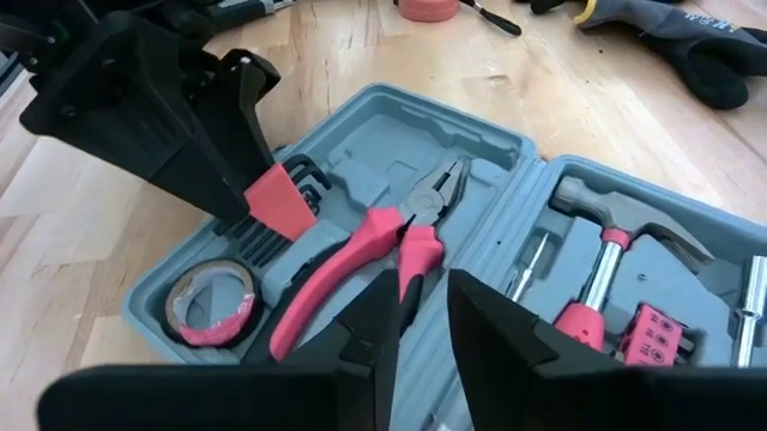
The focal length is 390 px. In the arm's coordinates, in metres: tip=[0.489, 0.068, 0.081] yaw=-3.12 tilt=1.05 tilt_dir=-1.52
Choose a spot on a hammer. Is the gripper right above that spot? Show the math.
Hammer: pixel (611, 240)
Spot straight below the gripper: (420, 361)
Gap right in the picture ≈ 0.094 m
Gap up in the picture ≈ 0.055 m
Picture right, in the arm's axes = (cos(yaw), sin(yaw)) = (cos(-3.12), sin(-3.12)) = (-1.000, -0.022)
Picture up, in the arm's axes = (-sin(yaw), cos(yaw)) = (0.022, -1.000)
Move = gap right · picture right + gap up · picture up = 0.094 · (-1.000, -0.022) + 0.055 · (0.022, -1.000) = (-0.093, -0.057) m
Target = tip + move = (0.489, 0.068) + (-0.093, -0.057) = (0.396, 0.011) m
Distance to move = √((-0.093)² + (-0.057)²) = 0.109 m
Lined up (within 0.02 m)? 0.109 ≥ 0.02, so no
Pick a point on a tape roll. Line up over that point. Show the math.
Tape roll: pixel (215, 298)
Spot straight below the gripper: (420, 361)
Gap right in the picture ≈ -0.095 m
Gap up in the picture ≈ 0.032 m
Picture right, in the arm's axes = (cos(yaw), sin(yaw)) = (cos(-3.12), sin(-3.12)) = (-1.000, -0.022)
Picture up, in the arm's axes = (-sin(yaw), cos(yaw)) = (0.022, -1.000)
Move = gap right · picture right + gap up · picture up = -0.095 · (-1.000, -0.022) + 0.032 · (0.022, -1.000) = (0.096, -0.030) m
Target = tip + move = (0.489, 0.068) + (0.096, -0.030) = (0.585, 0.038) m
Distance to move = √(0.096² + (-0.030)²) = 0.101 m
Lined up to begin with (within 0.02 m)? 0.101 ≥ 0.02, so no
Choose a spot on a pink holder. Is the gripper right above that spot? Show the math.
Pink holder: pixel (282, 200)
Spot straight below the gripper: (420, 361)
Gap right in the picture ≈ -0.067 m
Gap up in the picture ≈ 0.078 m
Picture right, in the arm's axes = (cos(yaw), sin(yaw)) = (cos(-3.12), sin(-3.12)) = (-1.000, -0.022)
Picture up, in the arm's axes = (-sin(yaw), cos(yaw)) = (0.022, -1.000)
Move = gap right · picture right + gap up · picture up = -0.067 · (-1.000, -0.022) + 0.078 · (0.022, -1.000) = (0.069, -0.077) m
Target = tip + move = (0.489, 0.068) + (0.069, -0.077) = (0.558, -0.009) m
Distance to move = √(0.069² + (-0.077)²) = 0.103 m
Lined up (within 0.02 m)? 0.103 ≥ 0.02, so no
